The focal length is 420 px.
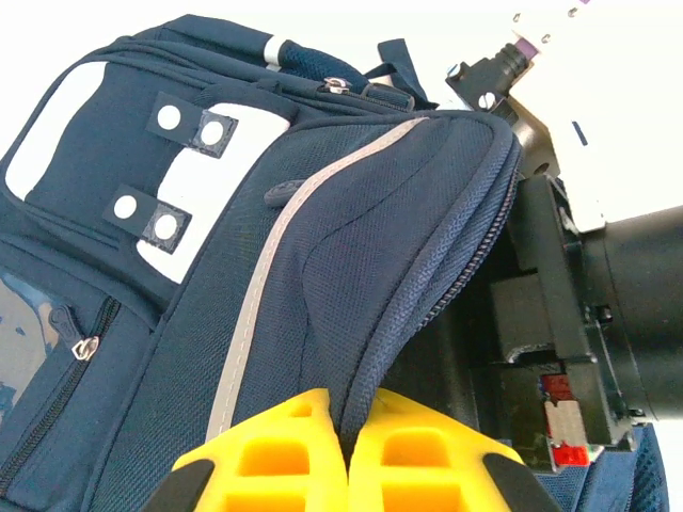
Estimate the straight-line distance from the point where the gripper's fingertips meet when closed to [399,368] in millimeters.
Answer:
40

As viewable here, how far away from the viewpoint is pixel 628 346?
0.10 metres

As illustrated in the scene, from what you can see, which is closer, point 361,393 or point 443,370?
point 361,393

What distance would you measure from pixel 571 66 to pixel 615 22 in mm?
68

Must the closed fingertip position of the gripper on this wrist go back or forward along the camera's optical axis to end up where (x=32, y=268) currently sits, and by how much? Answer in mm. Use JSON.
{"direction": "forward", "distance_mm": 131}

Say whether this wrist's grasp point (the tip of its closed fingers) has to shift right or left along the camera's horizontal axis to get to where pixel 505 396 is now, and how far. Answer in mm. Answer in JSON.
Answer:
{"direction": "right", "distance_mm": 43}

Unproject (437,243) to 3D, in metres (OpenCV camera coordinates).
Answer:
(0.019, -0.002, 0.084)

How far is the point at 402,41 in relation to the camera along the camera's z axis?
0.36 meters

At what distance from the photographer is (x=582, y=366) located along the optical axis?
95 mm

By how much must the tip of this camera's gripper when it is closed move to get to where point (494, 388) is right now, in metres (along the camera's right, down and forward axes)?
(0.041, 0.002, 0.023)

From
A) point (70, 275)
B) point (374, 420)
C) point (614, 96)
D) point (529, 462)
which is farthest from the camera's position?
point (614, 96)

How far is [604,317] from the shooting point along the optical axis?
0.11 meters

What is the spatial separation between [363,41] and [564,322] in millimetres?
338

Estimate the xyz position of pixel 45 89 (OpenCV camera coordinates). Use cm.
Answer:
(-24.2, -13.6, 33.8)

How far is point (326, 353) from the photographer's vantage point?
0.09 m

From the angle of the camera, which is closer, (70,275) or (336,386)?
(336,386)

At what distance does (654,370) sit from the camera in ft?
0.34

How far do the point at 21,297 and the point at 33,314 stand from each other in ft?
0.04

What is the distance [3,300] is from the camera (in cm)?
23.0

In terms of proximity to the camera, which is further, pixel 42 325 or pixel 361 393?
pixel 42 325

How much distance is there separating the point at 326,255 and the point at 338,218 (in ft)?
0.04

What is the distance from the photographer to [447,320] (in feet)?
0.41

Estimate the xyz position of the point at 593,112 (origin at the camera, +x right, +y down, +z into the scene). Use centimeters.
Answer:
(21.9, -12.4, 36.1)

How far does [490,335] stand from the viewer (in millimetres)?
117

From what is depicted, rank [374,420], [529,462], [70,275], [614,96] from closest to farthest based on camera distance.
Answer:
[374,420] < [529,462] < [70,275] < [614,96]

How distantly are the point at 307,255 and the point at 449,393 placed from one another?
0.06 m

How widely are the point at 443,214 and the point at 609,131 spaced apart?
0.35 metres
